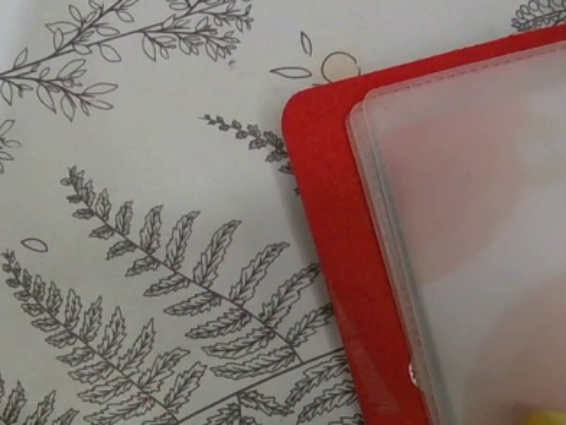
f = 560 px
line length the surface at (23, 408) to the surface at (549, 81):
114 mm
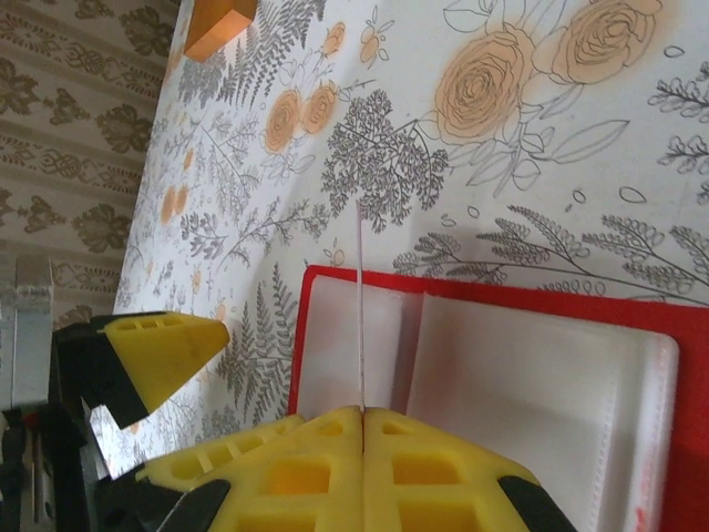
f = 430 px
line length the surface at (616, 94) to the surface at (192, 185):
342 mm
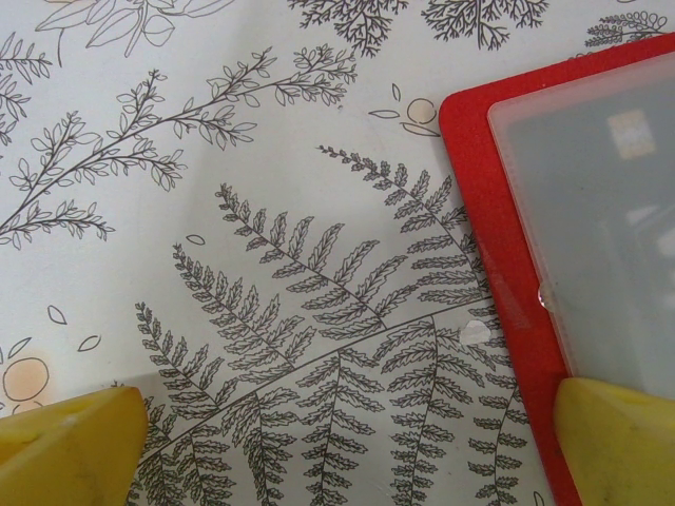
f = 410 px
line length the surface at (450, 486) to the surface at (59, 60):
156 mm
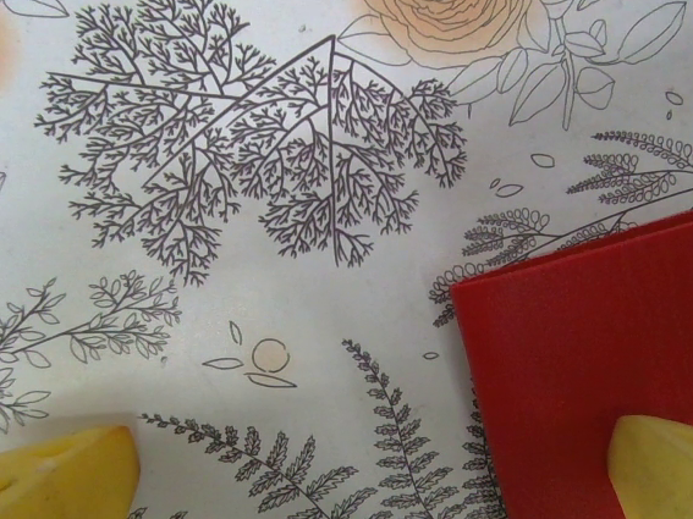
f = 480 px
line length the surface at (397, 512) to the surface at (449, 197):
68 mm
